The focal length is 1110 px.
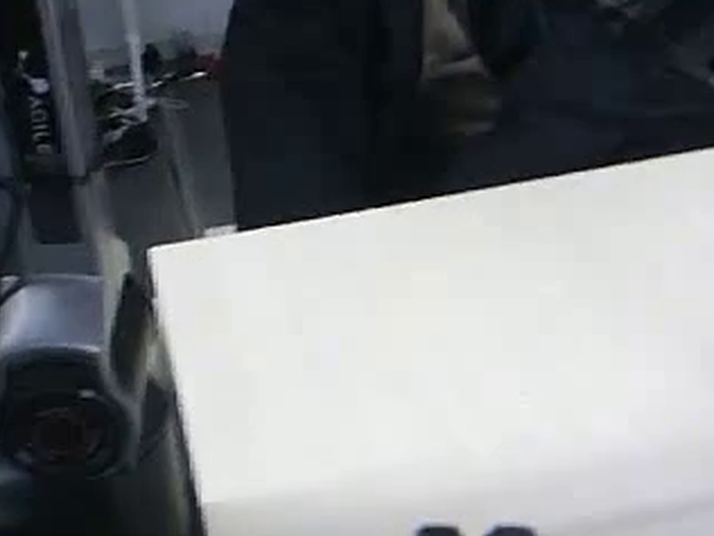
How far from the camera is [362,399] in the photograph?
728mm

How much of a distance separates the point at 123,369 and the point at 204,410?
0.244m

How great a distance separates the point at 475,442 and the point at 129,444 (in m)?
0.258

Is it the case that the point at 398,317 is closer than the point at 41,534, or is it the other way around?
the point at 41,534

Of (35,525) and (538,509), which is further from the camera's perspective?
(538,509)

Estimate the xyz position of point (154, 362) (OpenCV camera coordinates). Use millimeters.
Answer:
(-95, 45, 535)

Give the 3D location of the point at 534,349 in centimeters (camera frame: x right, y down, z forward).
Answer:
(12.3, 5.6, 76.1)

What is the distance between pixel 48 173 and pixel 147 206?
2102 millimetres

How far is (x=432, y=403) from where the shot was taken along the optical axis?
0.719 metres

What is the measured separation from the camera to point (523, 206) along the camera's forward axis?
934 mm

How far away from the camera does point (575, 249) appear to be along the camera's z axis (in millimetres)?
869

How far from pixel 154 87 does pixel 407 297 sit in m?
2.386

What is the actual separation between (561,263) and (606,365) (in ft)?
0.439

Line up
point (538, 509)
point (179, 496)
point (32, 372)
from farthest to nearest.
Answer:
point (538, 509) > point (179, 496) > point (32, 372)

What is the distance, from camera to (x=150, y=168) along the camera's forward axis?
8.916ft

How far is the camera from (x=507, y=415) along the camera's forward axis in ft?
2.312

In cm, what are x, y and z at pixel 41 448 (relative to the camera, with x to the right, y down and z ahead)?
(-13.5, 7.8, 48.9)

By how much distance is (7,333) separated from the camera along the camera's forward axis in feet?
1.548

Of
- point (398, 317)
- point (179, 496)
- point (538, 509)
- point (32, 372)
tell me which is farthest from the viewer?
point (398, 317)

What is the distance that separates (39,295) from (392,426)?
0.281 m

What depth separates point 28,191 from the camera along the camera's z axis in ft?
1.571

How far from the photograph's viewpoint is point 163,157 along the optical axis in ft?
9.022

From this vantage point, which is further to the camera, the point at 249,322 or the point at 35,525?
the point at 249,322
